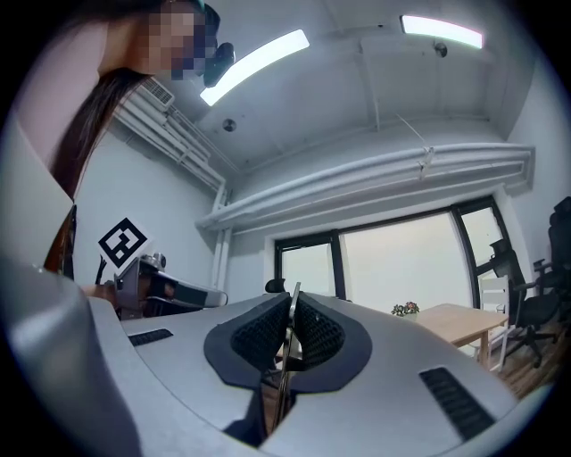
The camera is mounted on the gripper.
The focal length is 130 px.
The spot at pixel [261, 254] and the spot at pixel [246, 177] differ in depth, and the closer of them is the spot at pixel [261, 254].
Weighing the spot at pixel [242, 196] against the spot at pixel [332, 247] for camera distance, the nearer is the spot at pixel [332, 247].
The picture puts the spot at pixel [408, 277] at a depth of 1.2 m.
